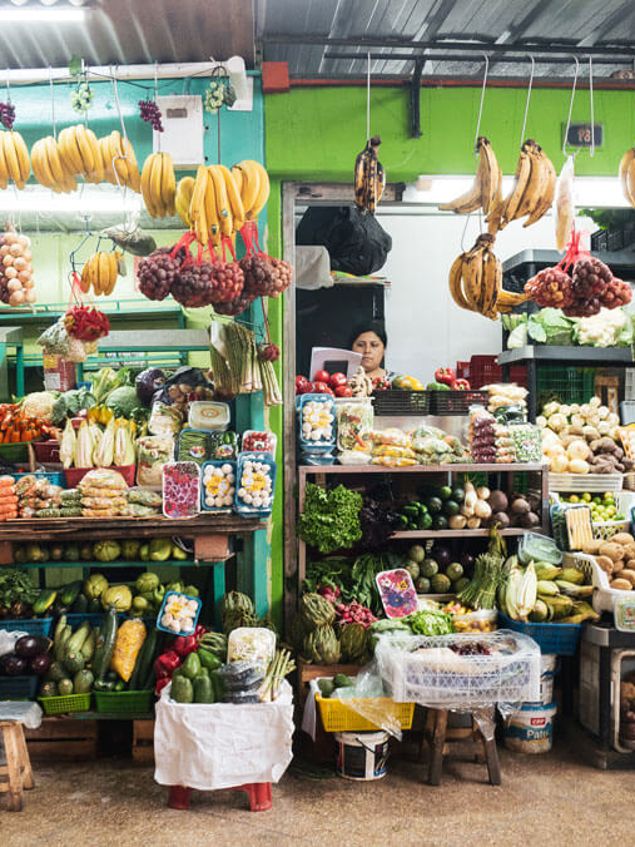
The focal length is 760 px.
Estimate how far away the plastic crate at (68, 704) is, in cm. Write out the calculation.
Endpoints: (41, 707), (91, 702)
Physical size ≈ 25.1 cm
Size in pixels = √((91 - 41)² + (707 - 702)²) = 50 px
Distance = focal length · physical size / size in pixels = 760 · 25.1 / 50 = 381.5 cm
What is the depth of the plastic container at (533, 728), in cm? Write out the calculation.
Endpoints: (503, 728), (553, 728)
Physical size ≈ 26.2 cm
Size in pixels = 553 - 503 = 50 px
Distance = focal length · physical size / size in pixels = 760 · 26.2 / 50 = 398.2 cm
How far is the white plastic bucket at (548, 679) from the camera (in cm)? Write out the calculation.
Endpoints: (550, 654), (548, 704)
Physical size ≈ 25.9 cm
Size in pixels = √((550 - 548)² + (704 - 654)²) = 50 px
Distance = focal length · physical size / size in pixels = 760 · 25.9 / 50 = 393.7 cm
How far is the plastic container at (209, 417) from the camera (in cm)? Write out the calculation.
Endpoints: (187, 415), (230, 415)
Physical size ≈ 24.9 cm
Size in pixels = 230 - 187 = 43 px
Distance = focal length · physical size / size in pixels = 760 · 24.9 / 43 = 440.1 cm
